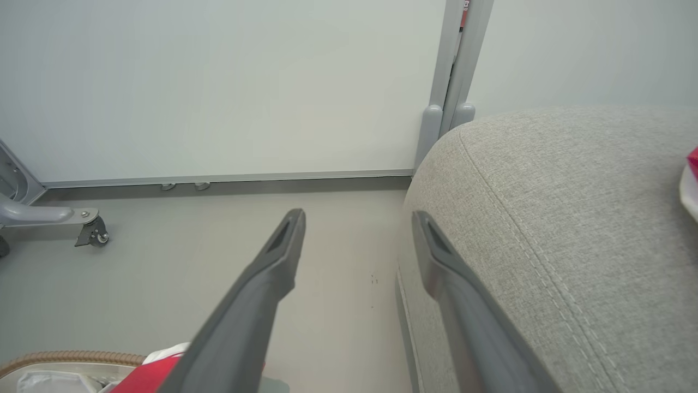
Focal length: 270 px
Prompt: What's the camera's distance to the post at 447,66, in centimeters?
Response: roughly 49.2 centimeters

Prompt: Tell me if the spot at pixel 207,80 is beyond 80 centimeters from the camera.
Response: no

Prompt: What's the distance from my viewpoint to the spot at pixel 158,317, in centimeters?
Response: roughly 45.9 centimeters

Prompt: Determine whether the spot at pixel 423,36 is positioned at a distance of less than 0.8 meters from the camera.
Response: yes

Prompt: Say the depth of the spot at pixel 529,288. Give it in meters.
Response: roughly 0.157 meters

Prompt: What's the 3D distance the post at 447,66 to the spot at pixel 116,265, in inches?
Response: roughly 30.4 inches

